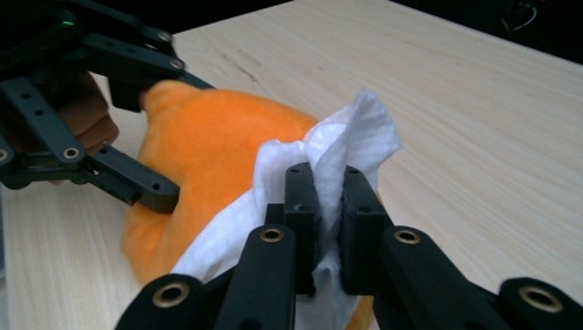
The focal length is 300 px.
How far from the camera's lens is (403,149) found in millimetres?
274

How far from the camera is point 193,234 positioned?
0.098 meters

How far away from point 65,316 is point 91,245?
0.049 metres

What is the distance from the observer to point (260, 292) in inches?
2.02

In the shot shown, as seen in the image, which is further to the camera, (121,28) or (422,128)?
(422,128)

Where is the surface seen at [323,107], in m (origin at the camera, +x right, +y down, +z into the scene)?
(0.035, -0.061, 0.322)

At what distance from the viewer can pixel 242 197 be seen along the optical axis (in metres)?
0.097

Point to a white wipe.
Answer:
(344, 147)

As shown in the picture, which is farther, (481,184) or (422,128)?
(422,128)

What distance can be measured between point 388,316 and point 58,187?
292 millimetres

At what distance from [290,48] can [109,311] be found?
1.210 ft

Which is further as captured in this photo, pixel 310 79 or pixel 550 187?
pixel 310 79

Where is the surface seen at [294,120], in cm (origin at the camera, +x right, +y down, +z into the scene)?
(0.2, -1.9, 12.5)

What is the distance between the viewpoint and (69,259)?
0.685ft

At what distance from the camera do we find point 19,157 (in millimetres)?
121

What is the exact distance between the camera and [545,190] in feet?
0.772

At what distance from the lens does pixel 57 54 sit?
0.493 feet

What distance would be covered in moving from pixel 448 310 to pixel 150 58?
0.173m
